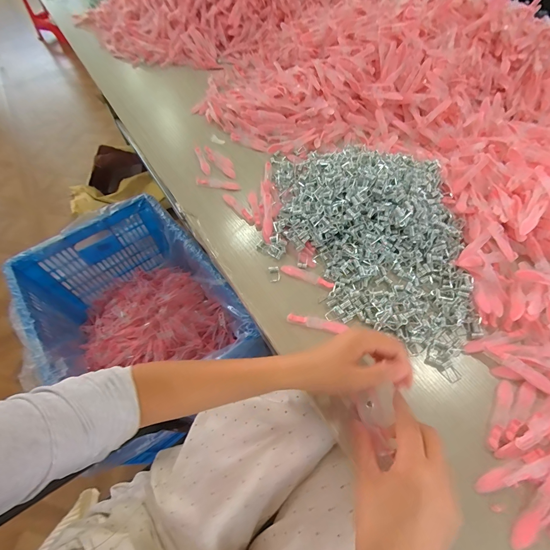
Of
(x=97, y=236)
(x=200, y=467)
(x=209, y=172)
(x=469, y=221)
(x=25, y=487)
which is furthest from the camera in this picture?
(x=97, y=236)

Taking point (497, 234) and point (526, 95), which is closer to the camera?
point (497, 234)

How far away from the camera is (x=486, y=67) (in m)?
0.600

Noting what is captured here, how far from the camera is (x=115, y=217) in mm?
1007

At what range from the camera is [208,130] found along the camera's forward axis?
2.049ft

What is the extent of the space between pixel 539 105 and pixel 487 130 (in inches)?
6.45

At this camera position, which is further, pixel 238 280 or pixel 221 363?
pixel 238 280

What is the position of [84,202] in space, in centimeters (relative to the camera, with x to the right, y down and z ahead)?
(-94.5, -36.0, 145.1)

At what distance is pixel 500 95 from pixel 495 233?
409 millimetres

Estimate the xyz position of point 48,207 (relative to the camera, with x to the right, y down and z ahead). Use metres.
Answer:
(-1.274, -0.380, 1.646)

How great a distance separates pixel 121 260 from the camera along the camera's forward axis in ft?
3.780

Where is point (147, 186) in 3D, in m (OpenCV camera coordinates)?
(-0.661, -0.461, 1.518)

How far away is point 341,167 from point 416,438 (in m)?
0.373

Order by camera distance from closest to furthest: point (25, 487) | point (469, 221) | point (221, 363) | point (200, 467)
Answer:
point (25, 487), point (221, 363), point (200, 467), point (469, 221)

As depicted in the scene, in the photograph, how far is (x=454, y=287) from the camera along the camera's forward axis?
1.252 ft

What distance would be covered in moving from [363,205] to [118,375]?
1.227 feet

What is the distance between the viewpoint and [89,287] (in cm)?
113.7

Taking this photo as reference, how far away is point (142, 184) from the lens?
149.7cm

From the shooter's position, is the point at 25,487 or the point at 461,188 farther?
the point at 461,188

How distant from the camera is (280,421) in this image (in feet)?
1.152

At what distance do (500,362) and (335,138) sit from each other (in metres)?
0.465

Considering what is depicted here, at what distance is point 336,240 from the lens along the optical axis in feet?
1.411

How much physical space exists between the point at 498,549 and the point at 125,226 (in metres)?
1.162
